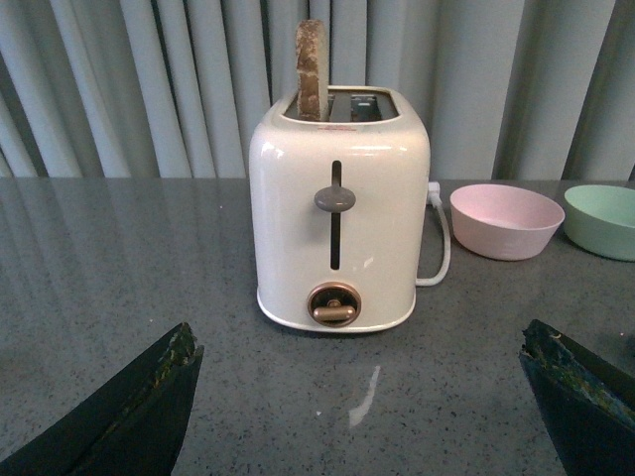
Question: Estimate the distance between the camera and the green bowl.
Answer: About 18.8 inches

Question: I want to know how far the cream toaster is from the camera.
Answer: About 9.6 inches

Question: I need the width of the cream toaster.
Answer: About 4.6 inches

